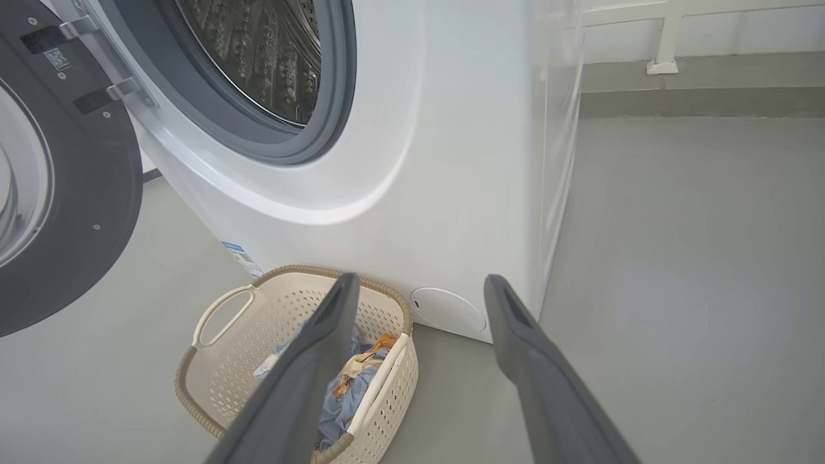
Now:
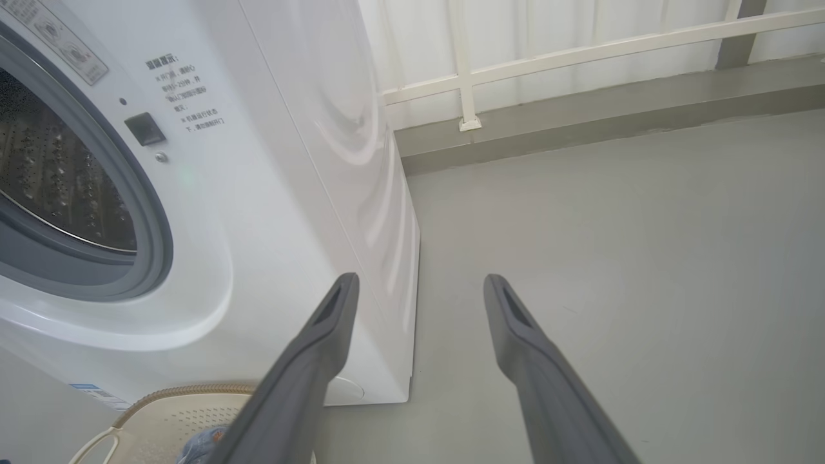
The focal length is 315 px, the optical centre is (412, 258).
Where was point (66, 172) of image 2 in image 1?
[249, 45]
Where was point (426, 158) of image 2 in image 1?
[596, 100]
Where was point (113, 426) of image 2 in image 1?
[252, 284]
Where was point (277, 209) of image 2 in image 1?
[496, 58]
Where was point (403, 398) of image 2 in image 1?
hidden
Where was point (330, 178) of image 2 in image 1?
[549, 47]
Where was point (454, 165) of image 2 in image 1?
[627, 115]
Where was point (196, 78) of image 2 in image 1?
out of view
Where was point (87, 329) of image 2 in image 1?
[247, 191]
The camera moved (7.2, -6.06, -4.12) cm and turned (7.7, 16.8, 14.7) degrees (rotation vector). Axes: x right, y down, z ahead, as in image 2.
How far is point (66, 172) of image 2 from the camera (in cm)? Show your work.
Match in image 1: (249, 45)
Lens distortion: too large to triangulate
Depth: about 53.1 cm
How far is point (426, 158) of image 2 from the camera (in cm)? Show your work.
Match in image 1: (596, 100)
Lens distortion: small
With the camera's turn undone = (596, 100) rotated by (-7.7, -16.8, -14.7) degrees = (449, 138)
Disparity in x = 449 - 426 = 23 px
Pixels from centre = 449 - 412 = 37 px
Depth = (focal length * move right - pixels from centre * move ahead) / disparity = (315 * 7.2 - 37 * (-4.12)) / 23 = (2268 - (-152.44)) / 23 = 2420.44 / 23 = 105.2 cm
